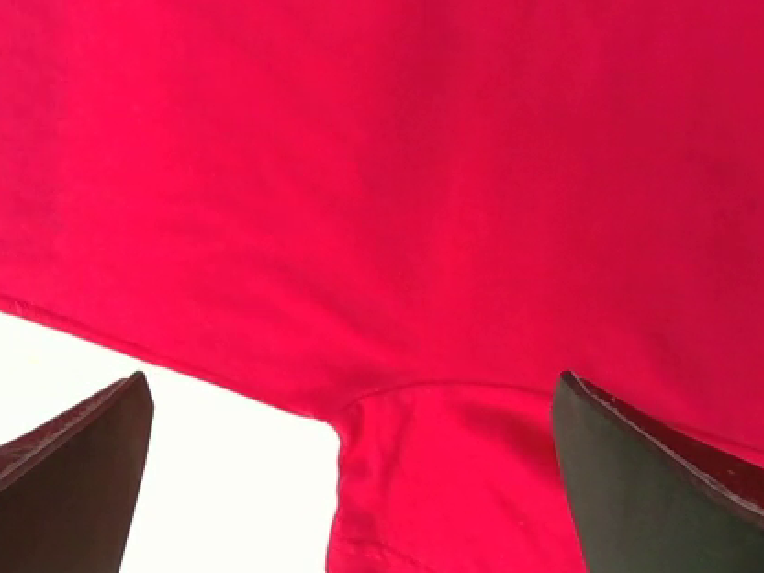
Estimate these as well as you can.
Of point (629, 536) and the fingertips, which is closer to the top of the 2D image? The fingertips are nearer the top of the 2D image than point (629, 536).
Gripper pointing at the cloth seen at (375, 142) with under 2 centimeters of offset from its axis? No.
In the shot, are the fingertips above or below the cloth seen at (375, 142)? In the shot, the fingertips are below the cloth seen at (375, 142).
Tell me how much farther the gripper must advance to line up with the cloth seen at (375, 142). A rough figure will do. 13 centimeters in the pointing direction.
